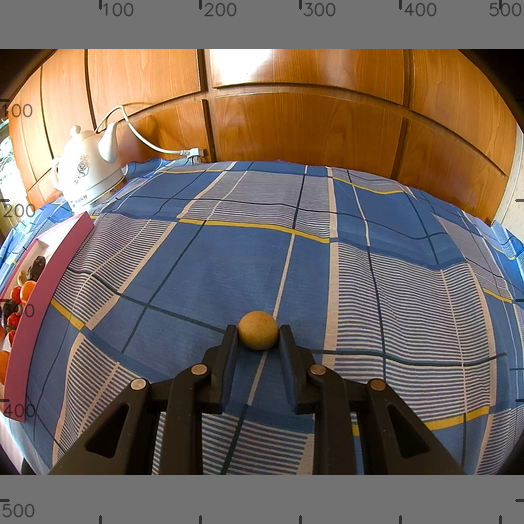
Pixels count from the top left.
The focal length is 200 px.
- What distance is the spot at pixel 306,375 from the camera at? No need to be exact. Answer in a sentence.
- The picture puts the spot at pixel 306,375 at a depth of 3 inches.
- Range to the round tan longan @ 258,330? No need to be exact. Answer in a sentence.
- The camera is separated from the round tan longan @ 258,330 by 4 inches.
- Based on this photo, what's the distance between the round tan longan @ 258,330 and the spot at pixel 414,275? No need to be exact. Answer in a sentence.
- A string stretched from the round tan longan @ 258,330 to the spot at pixel 414,275 would measure 6 inches.
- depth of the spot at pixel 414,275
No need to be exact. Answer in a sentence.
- From the look of it, the spot at pixel 414,275 is 6 inches from the camera.
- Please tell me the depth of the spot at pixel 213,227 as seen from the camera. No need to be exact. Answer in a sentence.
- The distance between the lens and the spot at pixel 213,227 is 8 inches.
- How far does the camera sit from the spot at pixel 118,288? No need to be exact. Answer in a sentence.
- The camera depth at the spot at pixel 118,288 is 6 inches.
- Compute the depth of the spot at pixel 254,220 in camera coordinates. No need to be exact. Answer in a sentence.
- The spot at pixel 254,220 appears at a camera distance of 8 inches.
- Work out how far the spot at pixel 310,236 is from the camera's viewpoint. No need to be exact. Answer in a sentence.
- The distance from the camera to the spot at pixel 310,236 comes out to 7 inches.
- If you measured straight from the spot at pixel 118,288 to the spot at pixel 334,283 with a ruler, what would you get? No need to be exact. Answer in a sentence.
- The spot at pixel 118,288 and the spot at pixel 334,283 sit about 7 inches from each other.
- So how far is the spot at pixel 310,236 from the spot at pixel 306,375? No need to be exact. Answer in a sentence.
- The Euclidean distance from the spot at pixel 310,236 to the spot at pixel 306,375 measures 5 inches.
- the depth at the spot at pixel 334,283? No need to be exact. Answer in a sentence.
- The range from the camera to the spot at pixel 334,283 is 6 inches.
